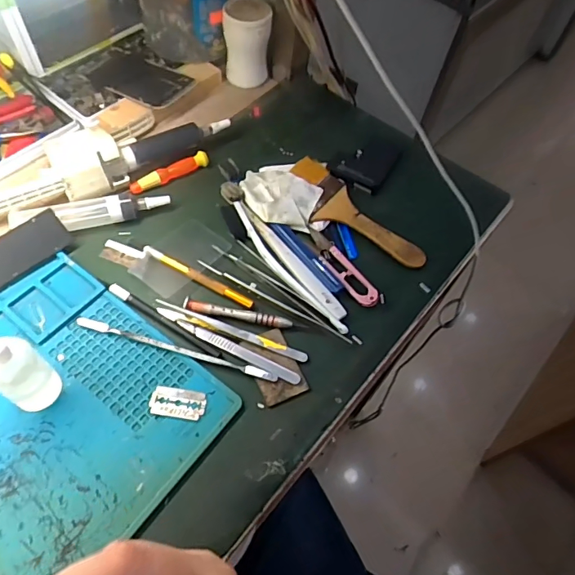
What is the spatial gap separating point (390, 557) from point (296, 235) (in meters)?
0.852

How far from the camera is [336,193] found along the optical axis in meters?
0.481

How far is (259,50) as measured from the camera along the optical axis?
0.541m

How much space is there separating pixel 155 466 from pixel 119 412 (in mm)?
51

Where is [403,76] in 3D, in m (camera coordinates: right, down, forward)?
(0.281, -0.511, 1.132)

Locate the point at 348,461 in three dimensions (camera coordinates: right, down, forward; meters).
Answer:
(0.146, 0.416, 1.122)

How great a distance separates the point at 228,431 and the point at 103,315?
14.7 centimetres

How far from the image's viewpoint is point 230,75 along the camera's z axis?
568 millimetres

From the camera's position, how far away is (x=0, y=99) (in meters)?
0.508

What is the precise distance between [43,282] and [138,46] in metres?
0.343

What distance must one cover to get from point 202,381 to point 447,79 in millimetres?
1046

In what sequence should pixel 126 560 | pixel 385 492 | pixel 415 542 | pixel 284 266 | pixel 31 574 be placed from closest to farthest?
pixel 126 560, pixel 31 574, pixel 284 266, pixel 415 542, pixel 385 492

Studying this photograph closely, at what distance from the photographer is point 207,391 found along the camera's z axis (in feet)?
1.214

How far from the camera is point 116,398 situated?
0.363 metres

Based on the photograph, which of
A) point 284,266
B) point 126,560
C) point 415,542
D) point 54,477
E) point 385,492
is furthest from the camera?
point 385,492

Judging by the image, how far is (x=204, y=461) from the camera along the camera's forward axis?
1.140ft

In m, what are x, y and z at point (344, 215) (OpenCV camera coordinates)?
(0.057, -0.072, 0.467)

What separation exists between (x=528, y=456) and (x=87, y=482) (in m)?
1.028

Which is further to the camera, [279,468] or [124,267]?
[124,267]

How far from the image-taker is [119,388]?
368mm

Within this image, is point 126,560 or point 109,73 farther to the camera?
point 109,73

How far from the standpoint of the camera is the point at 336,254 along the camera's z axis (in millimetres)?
443

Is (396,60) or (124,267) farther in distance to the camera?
(396,60)
